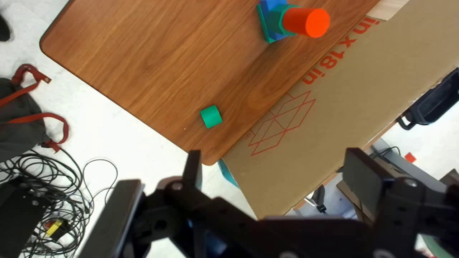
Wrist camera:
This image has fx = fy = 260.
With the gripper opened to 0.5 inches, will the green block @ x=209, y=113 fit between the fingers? no
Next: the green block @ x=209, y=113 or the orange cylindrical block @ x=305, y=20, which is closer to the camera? the orange cylindrical block
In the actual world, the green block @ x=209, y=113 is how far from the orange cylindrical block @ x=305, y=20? approximately 8.5 inches
